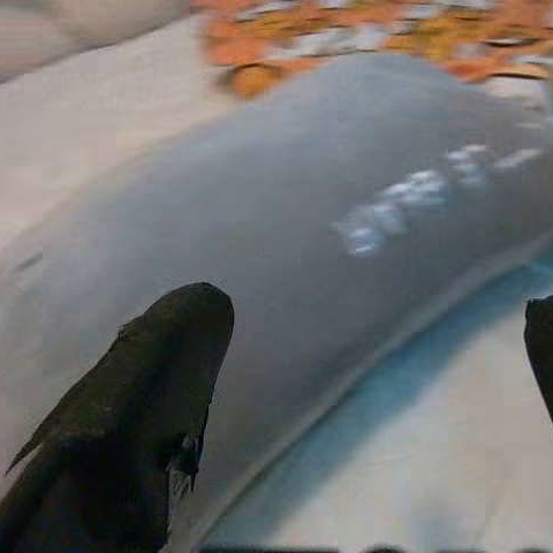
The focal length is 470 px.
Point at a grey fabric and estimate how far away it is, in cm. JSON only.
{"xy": [243, 206], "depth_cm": 22.1}
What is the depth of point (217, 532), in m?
0.27
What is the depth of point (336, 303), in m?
0.21
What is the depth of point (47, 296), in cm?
21.0
